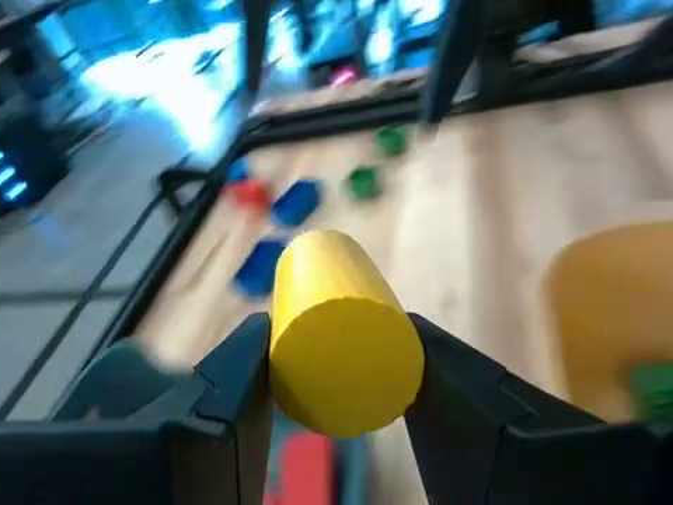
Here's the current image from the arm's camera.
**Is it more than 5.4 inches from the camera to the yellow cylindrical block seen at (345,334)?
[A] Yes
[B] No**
[B] No

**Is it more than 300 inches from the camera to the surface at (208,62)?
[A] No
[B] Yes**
[A] No

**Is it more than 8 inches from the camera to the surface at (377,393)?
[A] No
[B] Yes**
[A] No

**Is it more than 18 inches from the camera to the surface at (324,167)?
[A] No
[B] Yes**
[B] Yes

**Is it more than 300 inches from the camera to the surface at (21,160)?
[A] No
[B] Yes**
[A] No

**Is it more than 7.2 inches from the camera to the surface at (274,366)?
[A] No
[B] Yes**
[A] No

